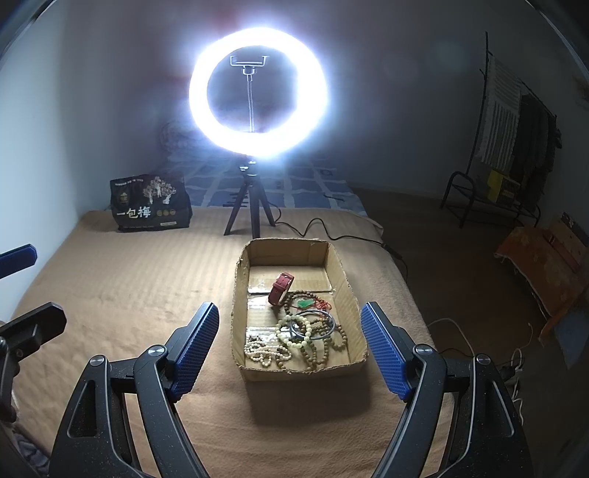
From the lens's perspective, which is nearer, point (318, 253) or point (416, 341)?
point (416, 341)

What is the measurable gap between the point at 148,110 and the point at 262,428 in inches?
53.43

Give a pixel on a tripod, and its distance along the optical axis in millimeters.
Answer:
(254, 199), 479 millimeters

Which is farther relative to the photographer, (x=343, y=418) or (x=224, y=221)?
(x=224, y=221)

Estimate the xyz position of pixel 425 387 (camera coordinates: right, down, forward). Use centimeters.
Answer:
(4.6, 4.8, 5.5)

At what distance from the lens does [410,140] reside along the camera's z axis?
1.553m

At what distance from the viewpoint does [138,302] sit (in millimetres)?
355

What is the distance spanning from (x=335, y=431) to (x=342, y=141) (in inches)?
69.87

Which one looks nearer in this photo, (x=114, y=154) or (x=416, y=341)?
(x=416, y=341)

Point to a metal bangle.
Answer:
(313, 325)

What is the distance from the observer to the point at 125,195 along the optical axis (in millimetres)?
491

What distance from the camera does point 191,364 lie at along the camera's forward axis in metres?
0.074

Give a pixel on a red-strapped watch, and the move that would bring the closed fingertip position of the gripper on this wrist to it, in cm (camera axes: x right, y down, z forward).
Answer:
(281, 289), offset (-1.5, 3.4, 22.0)

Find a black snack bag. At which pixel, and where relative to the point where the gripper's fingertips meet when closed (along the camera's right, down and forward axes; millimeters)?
(151,205), offset (-376, -141, 393)

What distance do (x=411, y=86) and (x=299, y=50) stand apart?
65.02 inches

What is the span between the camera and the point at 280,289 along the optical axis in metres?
0.350

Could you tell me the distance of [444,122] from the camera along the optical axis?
1.407m

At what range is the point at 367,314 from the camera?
0.108 metres

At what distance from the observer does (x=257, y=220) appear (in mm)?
492

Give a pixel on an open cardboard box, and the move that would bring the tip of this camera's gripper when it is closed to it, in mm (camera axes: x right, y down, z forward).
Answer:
(350, 294), offset (94, 43, 218)

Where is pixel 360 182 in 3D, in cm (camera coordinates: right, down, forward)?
(59.1, -52.1, 181.3)

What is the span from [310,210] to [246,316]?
421 millimetres
